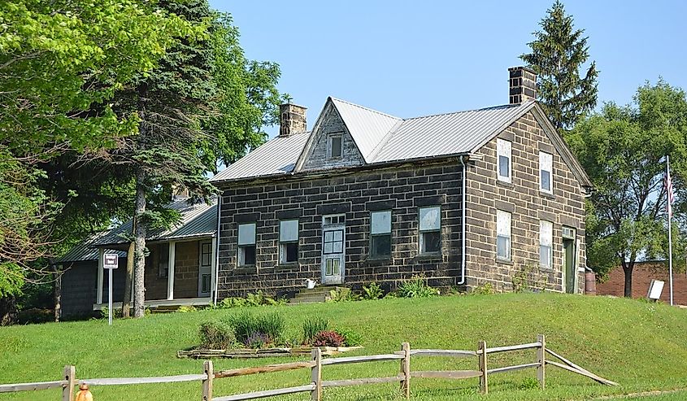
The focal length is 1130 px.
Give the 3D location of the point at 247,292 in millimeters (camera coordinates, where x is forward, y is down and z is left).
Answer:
(39000, 3166, 3306)

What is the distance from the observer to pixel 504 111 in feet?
126

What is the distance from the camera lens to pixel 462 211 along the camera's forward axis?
34531 mm

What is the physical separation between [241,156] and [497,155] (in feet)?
74.3

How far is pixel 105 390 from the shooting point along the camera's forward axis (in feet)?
75.2

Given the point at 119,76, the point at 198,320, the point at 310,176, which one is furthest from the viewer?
the point at 310,176

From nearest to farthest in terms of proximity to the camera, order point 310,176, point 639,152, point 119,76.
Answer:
point 119,76 < point 310,176 < point 639,152

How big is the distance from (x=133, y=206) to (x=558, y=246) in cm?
1725

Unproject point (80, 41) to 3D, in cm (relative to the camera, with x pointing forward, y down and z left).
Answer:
(1933, -272, 450)

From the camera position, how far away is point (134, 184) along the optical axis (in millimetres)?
46781

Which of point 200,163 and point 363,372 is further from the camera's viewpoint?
point 200,163

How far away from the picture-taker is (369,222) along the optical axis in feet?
120

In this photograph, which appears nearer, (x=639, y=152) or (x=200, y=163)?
(x=200, y=163)

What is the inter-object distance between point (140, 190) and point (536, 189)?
1354cm

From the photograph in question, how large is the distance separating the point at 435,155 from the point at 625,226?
1963 cm

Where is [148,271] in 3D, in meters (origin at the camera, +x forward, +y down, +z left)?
(44.75, 2.80, 7.71)

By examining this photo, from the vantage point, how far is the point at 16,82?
20.5 metres

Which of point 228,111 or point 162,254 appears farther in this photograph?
point 228,111

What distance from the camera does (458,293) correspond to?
112 ft

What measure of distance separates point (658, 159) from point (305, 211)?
21.3 metres

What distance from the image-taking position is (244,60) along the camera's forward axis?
194 ft

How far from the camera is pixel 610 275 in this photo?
5866cm

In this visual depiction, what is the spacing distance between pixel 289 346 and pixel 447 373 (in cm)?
657
